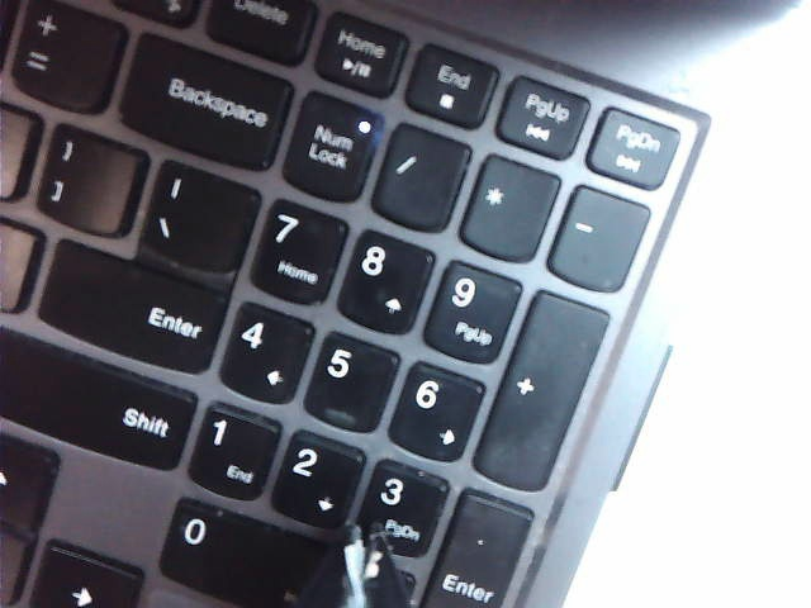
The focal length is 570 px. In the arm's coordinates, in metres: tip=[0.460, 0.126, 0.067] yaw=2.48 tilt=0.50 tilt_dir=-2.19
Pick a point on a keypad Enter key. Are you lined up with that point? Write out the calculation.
Keypad Enter key: pixel (475, 563)
Where the gripper would land: (364, 507)
Error right in the image ≈ 0.020 m
Error up in the image ≈ -0.010 m
Image right, in the arm's axes = (cos(yaw), sin(yaw)) = (cos(2.48), sin(2.48)) = (-0.789, 0.614)
Image up, in the arm's axes = (-sin(yaw), cos(yaw)) = (-0.614, -0.789)
Move = error right × image right + error up × image up = 0.020 × (-0.789, 0.614) + (-0.010) × (-0.614, -0.789) = (-0.010, 0.020) m
Goal = tip + move = (0.460, 0.126) + (-0.010, 0.020) = (0.450, 0.146) m
Distance to move = √((-0.010)² + 0.020²) = 0.022 m
Lined up (within 0.02 m)? 0.022 ≥ 0.02, so no
